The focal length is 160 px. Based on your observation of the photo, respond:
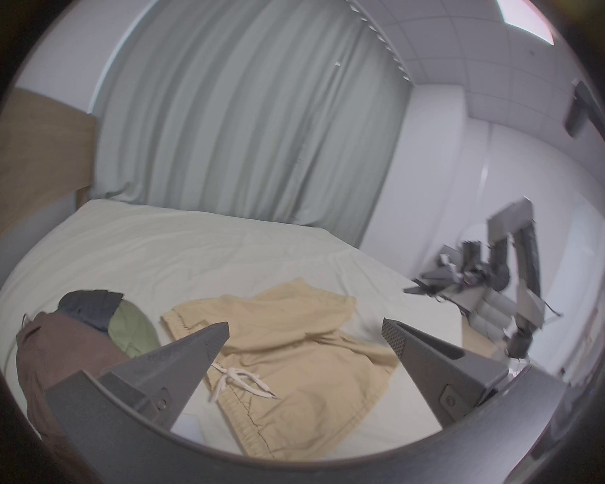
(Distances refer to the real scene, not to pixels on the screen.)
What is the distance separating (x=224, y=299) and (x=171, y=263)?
255mm

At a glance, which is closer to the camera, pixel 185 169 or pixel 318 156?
pixel 185 169

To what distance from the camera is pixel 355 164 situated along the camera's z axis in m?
1.605

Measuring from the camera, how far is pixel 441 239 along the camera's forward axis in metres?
1.860

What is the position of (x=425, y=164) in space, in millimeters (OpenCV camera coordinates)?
(1606, -1011, 1685)

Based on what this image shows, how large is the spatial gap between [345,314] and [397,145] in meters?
2.401

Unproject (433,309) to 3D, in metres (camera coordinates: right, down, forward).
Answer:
(0.675, 0.348, 0.663)

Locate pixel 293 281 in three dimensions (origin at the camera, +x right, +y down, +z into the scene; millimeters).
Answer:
(-32, 141, 578)

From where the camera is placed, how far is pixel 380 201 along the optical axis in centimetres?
206.9

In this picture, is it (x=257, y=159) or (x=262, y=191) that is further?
(x=262, y=191)

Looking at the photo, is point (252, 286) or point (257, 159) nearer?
point (252, 286)

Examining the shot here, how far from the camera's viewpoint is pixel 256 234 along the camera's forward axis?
0.938 metres

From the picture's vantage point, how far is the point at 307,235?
1.290 meters

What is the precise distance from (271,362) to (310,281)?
37.4cm

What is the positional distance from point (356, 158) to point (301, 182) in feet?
2.431

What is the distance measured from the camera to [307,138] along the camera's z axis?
1188mm

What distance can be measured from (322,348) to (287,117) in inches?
55.23

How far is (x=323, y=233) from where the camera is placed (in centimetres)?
157.3

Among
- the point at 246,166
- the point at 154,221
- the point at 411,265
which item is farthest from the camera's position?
the point at 411,265

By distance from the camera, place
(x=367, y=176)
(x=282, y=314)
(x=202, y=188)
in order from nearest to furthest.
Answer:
(x=282, y=314) < (x=202, y=188) < (x=367, y=176)

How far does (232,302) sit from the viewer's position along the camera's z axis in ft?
1.080

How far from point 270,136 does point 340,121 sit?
0.708 meters

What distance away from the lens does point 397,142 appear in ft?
6.019
